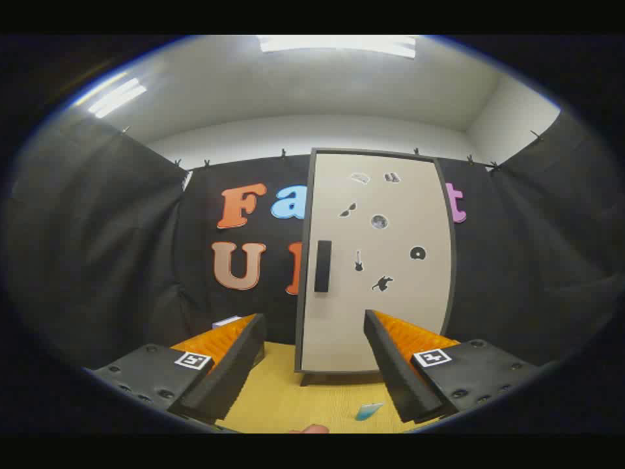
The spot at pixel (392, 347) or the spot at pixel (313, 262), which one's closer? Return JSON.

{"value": "spot at pixel (392, 347)"}

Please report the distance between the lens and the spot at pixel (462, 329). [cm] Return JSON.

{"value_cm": 81.6}

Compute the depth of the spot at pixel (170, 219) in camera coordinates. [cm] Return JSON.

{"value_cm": 113.3}

